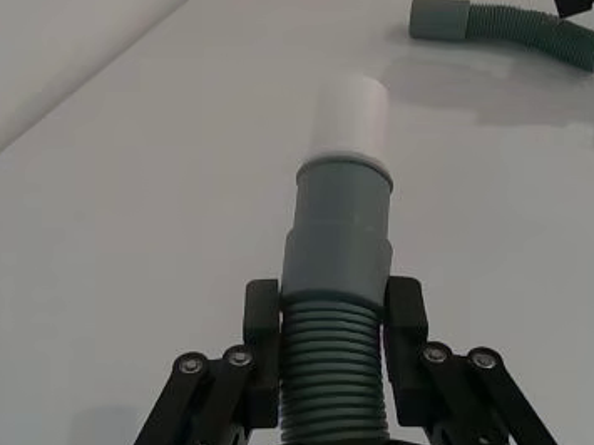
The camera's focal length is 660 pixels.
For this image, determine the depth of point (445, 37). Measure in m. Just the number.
0.465
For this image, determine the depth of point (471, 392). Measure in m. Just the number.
0.142
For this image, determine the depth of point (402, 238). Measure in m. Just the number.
0.335
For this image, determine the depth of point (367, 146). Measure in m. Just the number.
0.182
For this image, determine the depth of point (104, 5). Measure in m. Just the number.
0.450
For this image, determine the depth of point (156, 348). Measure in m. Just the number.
0.281
